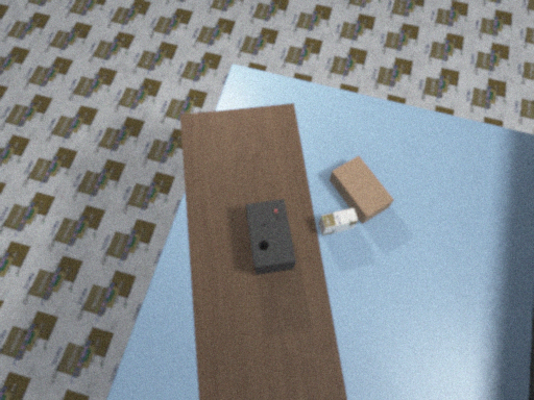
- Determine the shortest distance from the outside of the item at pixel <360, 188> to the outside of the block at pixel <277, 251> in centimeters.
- about 11 centimeters
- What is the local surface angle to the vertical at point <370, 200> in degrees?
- about 90°
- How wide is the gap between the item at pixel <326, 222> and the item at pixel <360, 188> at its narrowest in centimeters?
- about 1 centimeter
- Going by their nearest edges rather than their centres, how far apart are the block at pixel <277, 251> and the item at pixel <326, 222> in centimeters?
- about 6 centimeters
